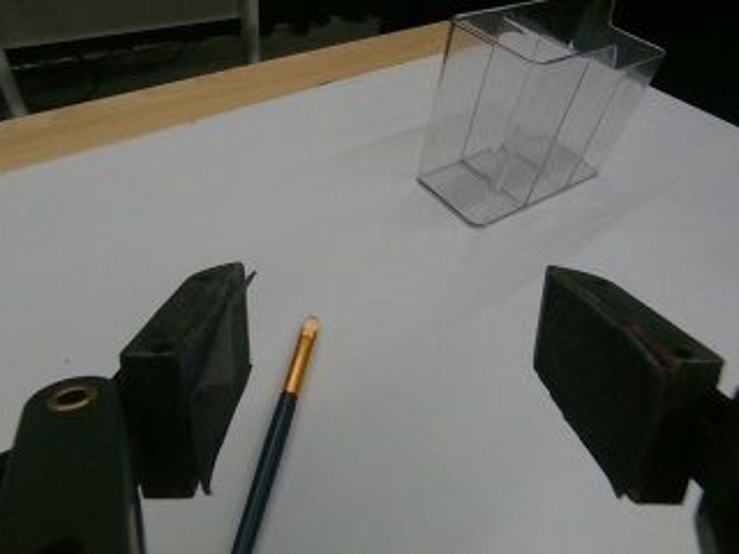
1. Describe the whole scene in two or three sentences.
Two dark gripper jaws are open above a white surface, with a thin brush with a dark handle and gold-coloured ferrule lying between them. A clear plastic container with dividers stands farther back on the right. A light wooden edge runs along the far side of the surface, with a dark background beyond it.
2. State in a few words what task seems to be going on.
Probably picking up the brush, perhaps to put it in the clear container
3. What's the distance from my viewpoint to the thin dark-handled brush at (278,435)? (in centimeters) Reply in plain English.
Around 19.6cm.
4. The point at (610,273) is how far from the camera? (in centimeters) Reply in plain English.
Roughly 29.4cm from the viewpoint.
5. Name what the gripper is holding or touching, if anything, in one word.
Nothing
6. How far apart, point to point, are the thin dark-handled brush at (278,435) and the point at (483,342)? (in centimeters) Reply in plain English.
Approximately 10.9cm.
